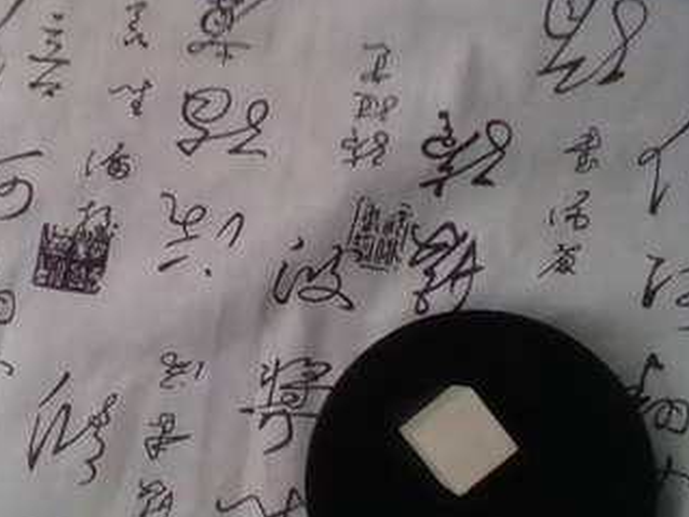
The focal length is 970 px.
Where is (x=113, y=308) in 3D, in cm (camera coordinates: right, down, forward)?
(-10.2, 2.2, 42.4)

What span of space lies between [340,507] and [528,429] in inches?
3.43

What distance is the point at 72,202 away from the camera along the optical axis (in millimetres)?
426

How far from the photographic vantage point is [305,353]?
433 millimetres

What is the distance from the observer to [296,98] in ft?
1.437

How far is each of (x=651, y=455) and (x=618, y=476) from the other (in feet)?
0.053

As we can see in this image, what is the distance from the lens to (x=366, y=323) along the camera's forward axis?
1.444ft

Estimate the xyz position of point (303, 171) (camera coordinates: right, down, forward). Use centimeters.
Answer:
(-1.8, -3.8, 43.3)

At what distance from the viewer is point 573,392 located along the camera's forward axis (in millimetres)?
427

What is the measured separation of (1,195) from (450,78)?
0.675 ft

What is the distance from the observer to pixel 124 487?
0.417 metres

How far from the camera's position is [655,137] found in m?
0.458

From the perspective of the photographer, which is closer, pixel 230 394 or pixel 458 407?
pixel 458 407

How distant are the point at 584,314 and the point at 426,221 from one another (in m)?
0.080

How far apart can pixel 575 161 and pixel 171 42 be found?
0.616ft

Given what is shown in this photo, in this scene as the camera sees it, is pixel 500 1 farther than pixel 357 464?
Yes

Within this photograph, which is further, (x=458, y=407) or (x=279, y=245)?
(x=279, y=245)

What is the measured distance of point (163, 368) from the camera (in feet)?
1.390

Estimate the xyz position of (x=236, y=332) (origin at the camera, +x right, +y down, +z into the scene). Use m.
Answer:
(-0.048, 0.032, 0.428)

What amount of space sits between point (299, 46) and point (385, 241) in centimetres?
9.5

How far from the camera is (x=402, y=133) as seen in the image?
0.435 m
